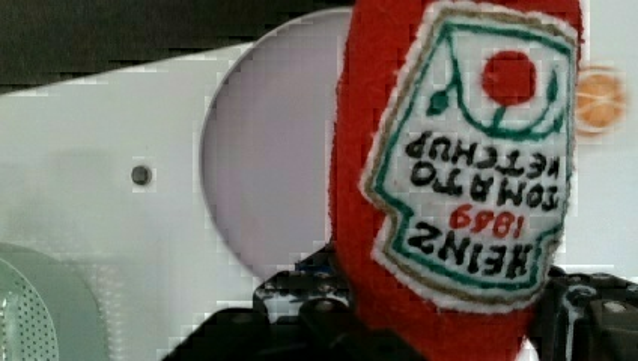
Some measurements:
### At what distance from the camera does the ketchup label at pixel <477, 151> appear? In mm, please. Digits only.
110

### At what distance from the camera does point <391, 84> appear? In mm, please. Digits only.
111

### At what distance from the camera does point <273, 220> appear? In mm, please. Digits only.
404

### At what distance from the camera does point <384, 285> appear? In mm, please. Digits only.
122

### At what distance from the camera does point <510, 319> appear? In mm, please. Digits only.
129

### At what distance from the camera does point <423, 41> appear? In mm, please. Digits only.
107

